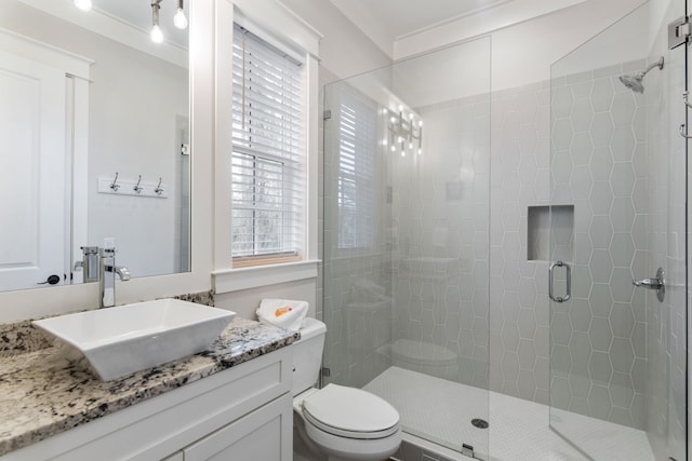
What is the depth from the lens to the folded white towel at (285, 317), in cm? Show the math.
Edges: (255, 312), (306, 316)
Real size across the line of sight ≈ 25.3 cm
Size in the image = √((306 − 255)² + (316 − 312)²) = 51 px
Focal length ≈ 340 px
Distance = focal length × real size / size in the image = 340 × 25.3 / 51 = 168.7 cm
